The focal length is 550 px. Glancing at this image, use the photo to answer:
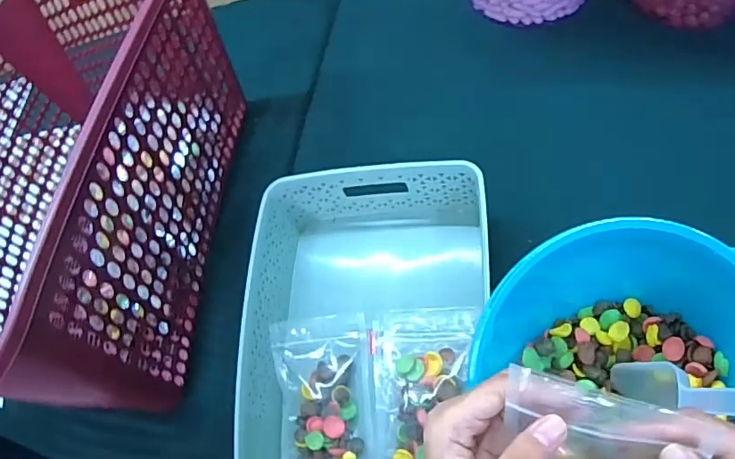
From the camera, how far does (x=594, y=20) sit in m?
0.636

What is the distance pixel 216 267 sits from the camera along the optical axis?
65.3 cm

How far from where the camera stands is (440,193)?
21.63 inches

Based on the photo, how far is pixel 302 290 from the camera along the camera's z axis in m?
0.591

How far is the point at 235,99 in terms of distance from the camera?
72.5cm

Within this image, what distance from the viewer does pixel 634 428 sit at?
206mm

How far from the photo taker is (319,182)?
56.9cm

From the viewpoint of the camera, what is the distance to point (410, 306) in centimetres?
52.1

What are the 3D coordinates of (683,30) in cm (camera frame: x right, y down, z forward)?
(39.1, -26.9, 58.9)

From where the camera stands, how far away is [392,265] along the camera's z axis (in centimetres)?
56.1

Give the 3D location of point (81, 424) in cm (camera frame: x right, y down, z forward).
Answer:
(-37.0, 22.6, 58.6)
